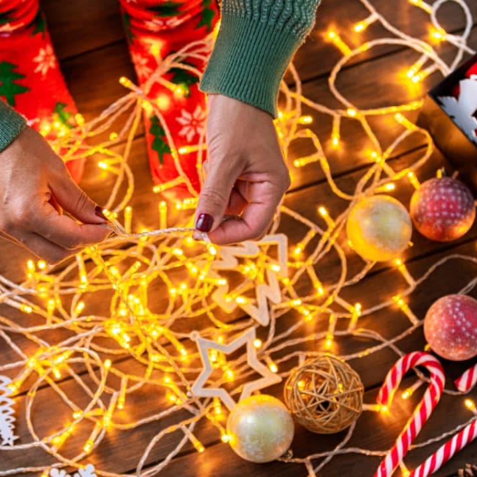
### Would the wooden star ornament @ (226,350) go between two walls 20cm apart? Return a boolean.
True

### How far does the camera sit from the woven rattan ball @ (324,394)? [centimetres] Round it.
104cm

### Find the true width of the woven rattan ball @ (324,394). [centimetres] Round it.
8cm

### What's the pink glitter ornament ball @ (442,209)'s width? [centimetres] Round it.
7cm

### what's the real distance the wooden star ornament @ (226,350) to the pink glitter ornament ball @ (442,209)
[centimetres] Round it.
27cm

